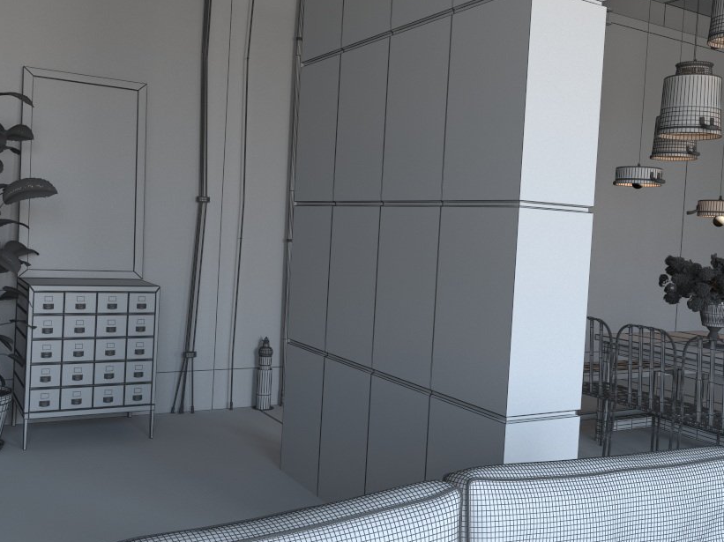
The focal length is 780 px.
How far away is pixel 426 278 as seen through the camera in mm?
3431

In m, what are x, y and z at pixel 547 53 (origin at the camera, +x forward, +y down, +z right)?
(2.92, -0.82, 0.70)

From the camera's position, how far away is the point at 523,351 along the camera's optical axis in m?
2.96

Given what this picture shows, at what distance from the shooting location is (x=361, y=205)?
397 centimetres

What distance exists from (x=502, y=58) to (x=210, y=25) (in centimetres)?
356

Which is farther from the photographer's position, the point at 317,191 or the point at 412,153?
the point at 317,191

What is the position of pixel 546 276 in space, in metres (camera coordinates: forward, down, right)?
(2.99, 0.02, 0.71)

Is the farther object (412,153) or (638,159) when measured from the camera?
(638,159)

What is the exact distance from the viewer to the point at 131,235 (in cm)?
567

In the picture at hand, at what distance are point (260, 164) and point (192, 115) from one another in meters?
0.64

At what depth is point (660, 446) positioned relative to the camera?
5704mm

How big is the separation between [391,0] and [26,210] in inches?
118

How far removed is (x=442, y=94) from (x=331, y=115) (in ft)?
3.46

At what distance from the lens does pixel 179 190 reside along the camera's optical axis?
593 centimetres

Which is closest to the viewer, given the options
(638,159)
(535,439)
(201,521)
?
(535,439)

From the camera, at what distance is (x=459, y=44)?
3.25 meters

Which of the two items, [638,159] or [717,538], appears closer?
[717,538]

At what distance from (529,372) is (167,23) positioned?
13.6 ft

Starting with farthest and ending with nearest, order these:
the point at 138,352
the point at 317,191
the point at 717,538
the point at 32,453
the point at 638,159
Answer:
the point at 638,159
the point at 138,352
the point at 32,453
the point at 317,191
the point at 717,538

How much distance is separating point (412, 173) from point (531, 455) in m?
1.34

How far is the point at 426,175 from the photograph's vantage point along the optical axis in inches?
136

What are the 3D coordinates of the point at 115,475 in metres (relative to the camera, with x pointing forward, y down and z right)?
(4.52, 1.16, -1.40)

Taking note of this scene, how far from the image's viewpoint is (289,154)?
635cm
